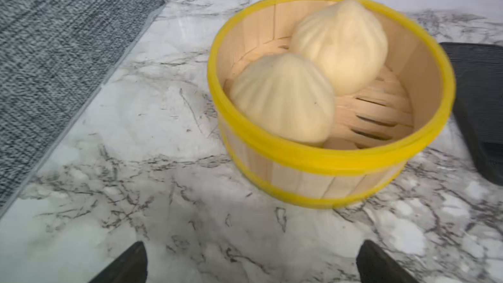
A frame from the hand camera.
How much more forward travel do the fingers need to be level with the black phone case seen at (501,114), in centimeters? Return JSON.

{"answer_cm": 10.4}

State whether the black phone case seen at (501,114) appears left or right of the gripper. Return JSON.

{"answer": "right"}

